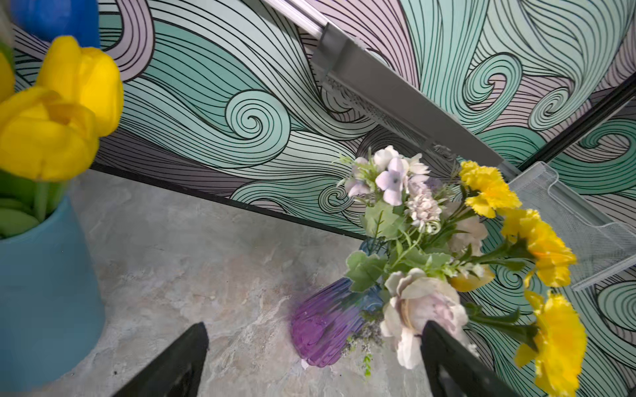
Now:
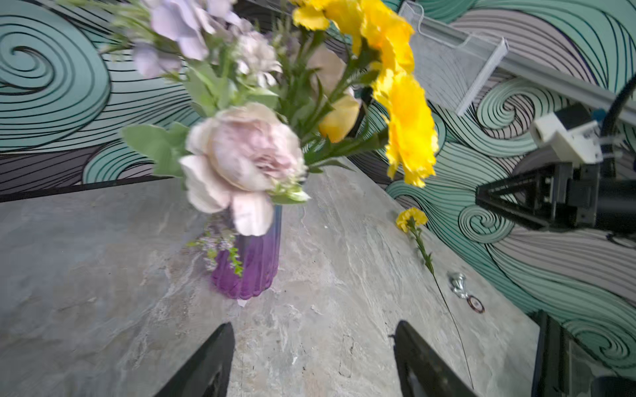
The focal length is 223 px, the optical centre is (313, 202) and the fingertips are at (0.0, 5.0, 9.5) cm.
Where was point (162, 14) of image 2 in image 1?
[384, 175]
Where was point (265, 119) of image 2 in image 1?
[452, 299]
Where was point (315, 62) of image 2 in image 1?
[464, 223]
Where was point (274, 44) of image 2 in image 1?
[439, 204]
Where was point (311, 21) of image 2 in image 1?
[479, 207]
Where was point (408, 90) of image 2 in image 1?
[566, 318]
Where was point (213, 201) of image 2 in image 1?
[393, 331]
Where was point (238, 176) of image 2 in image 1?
[419, 328]
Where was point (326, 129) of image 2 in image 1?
[460, 282]
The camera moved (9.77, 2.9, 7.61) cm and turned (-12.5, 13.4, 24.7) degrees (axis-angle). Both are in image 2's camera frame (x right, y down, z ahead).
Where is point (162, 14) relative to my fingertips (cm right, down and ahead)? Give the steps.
Same point in image 1: (384, 175)
Lens distortion: small
With the camera's turn undone = (384, 175) rotated by (12.5, -13.4, -24.7) degrees = (305, 109)
Disparity in x = 305 - 162 = 143 px
Pixels from centre = 305 - 313 = -8 px
Depth = (focal length × move right - pixels from centre × move ahead) / disparity = (223 × 9.77 - (-8) × 7.61) / 143 = (2178.71 - (-60.88)) / 143 = 2239.59 / 143 = 15.7 cm
Right of the camera ≈ -10.7 cm
Down from the camera ≈ -12.5 cm
From the fingertips = (right, down, depth) - fingertips = (-10.7, -12.5, 15.7) - (0.0, 5.0, 9.5) = (-10.7, -17.5, 6.2) cm
If I closed now, would that point be between the fingertips? no
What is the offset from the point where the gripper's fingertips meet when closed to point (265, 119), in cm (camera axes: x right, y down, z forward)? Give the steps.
Same point in image 1: (452, 299)
Lens distortion: small
With the camera's turn undone = (452, 299) rotated by (12.5, -13.4, -24.7) degrees = (398, 193)
Disparity in x = 398 - 265 = 133 px
Pixels from centre = 398 - 313 = 85 px
Depth = (focal length × move right - pixels from centre × move ahead) / disparity = (223 × 9.77 - 85 × 7.61) / 133 = (2178.71 - 646.85) / 133 = 1531.86 / 133 = 11.5 cm
Right of the camera ≈ -2.5 cm
Down from the camera ≈ -4.0 cm
From the fingertips = (right, down, depth) - fingertips = (-2.5, -4.0, 11.5) - (0.0, 5.0, 9.5) = (-2.5, -9.0, 2.0) cm
If I closed now, would that point be between the fingertips? no
